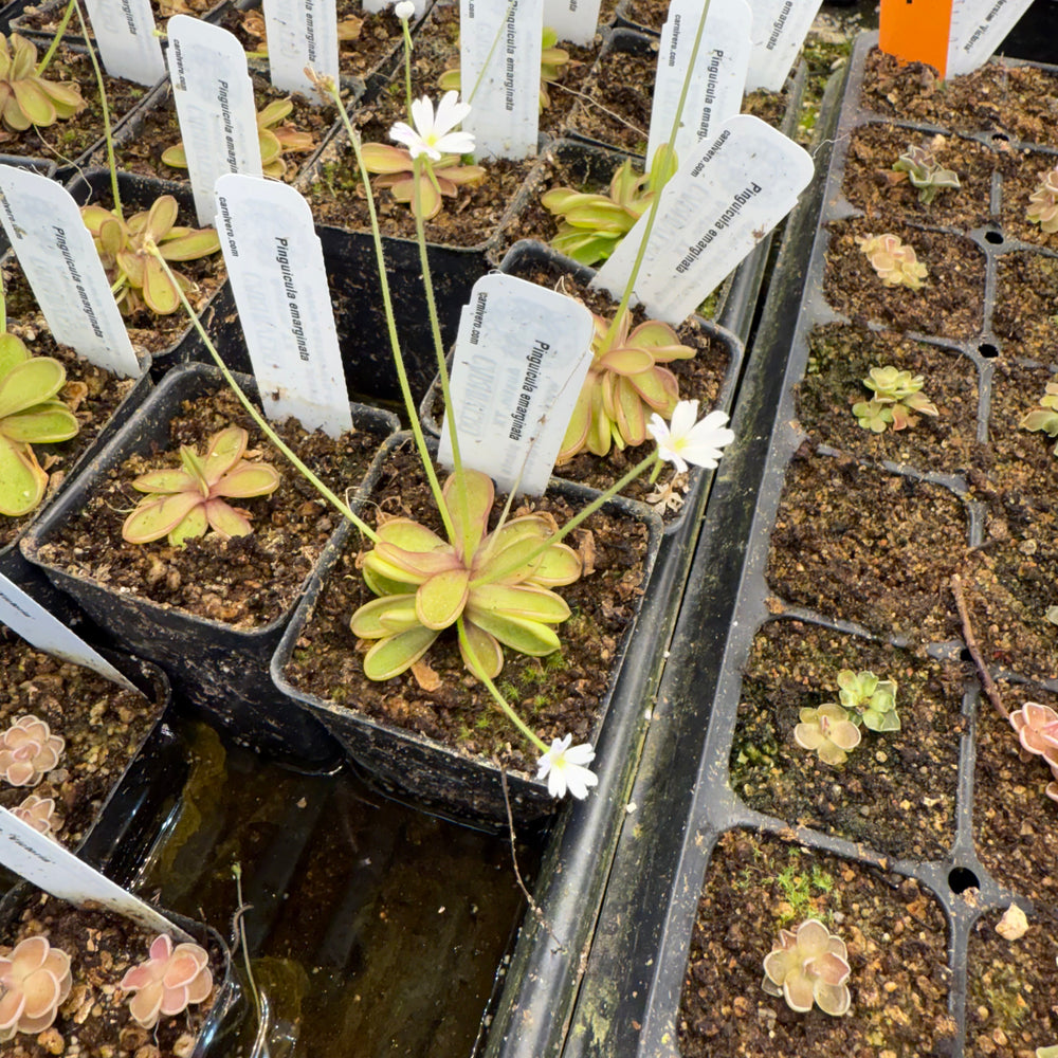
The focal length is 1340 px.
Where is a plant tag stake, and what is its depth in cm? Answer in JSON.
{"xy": [284, 301], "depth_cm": 26.2}
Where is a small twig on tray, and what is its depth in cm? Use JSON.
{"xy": [514, 862], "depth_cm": 25.4}
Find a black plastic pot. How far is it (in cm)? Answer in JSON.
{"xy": [178, 632], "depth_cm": 27.1}
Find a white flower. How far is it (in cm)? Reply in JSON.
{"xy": [691, 436], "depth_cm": 23.1}
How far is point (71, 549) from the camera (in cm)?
27.7
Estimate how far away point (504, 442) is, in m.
0.273
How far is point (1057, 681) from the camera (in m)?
0.290
